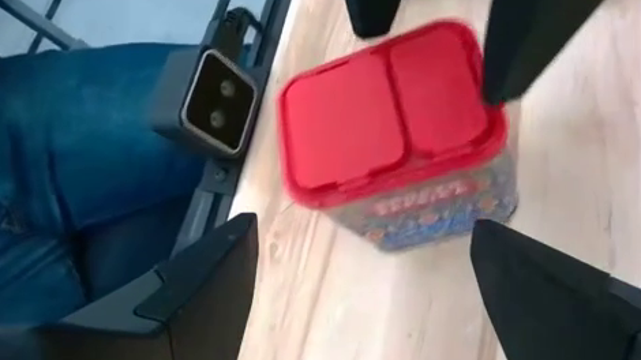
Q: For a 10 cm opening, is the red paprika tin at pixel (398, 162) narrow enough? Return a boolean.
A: True
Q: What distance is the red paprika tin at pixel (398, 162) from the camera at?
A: The red paprika tin at pixel (398, 162) sits about 12 cm away.
